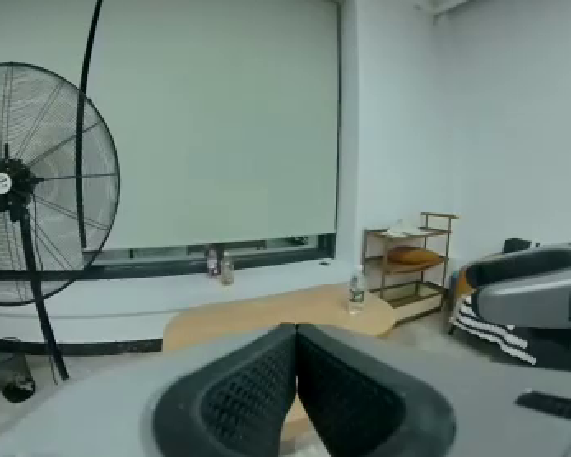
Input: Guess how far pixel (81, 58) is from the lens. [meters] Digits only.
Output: 1.044
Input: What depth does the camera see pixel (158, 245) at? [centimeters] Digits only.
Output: 147.1
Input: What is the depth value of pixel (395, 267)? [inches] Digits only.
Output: 64.2
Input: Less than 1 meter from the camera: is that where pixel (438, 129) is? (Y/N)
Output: N
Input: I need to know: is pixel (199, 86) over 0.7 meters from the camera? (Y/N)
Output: Y
